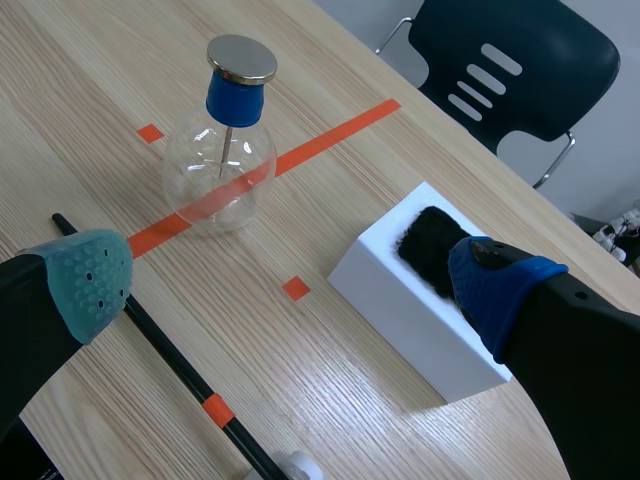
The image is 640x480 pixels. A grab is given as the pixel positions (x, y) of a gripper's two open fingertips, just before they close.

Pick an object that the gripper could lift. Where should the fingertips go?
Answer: [[185, 94], [282, 117]]

